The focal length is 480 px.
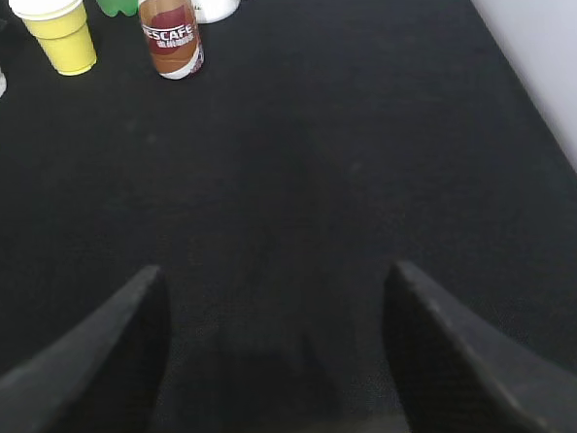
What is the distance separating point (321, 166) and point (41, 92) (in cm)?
30.1

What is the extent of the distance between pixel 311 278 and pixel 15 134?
0.319 meters

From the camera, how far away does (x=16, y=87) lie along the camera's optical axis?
491mm

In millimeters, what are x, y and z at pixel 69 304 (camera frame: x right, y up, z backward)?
(-163, -65, -357)

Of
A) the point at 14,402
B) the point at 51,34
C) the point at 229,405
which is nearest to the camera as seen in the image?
the point at 14,402

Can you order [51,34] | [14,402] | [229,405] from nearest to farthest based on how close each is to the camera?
1. [14,402]
2. [229,405]
3. [51,34]

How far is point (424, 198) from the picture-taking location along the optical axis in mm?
395

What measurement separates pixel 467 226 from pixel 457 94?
14.9cm

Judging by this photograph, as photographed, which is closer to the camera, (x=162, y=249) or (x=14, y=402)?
(x=14, y=402)

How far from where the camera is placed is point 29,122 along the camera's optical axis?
0.462 meters

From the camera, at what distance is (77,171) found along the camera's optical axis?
16.80 inches

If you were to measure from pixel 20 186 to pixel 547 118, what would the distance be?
489mm

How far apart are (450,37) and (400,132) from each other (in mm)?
148

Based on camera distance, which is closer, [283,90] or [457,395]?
[457,395]

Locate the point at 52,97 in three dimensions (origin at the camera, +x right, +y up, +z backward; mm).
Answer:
(-239, 121, -480)

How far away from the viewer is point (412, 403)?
0.326ft

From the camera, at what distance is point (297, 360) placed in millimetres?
329

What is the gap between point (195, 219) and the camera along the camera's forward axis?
39.3cm

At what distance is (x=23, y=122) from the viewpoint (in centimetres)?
46.2

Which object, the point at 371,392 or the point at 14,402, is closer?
the point at 14,402

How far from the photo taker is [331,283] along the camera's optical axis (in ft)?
1.175

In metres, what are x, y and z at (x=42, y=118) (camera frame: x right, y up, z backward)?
(-0.241, 0.096, -0.464)

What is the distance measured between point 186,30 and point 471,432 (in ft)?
1.466
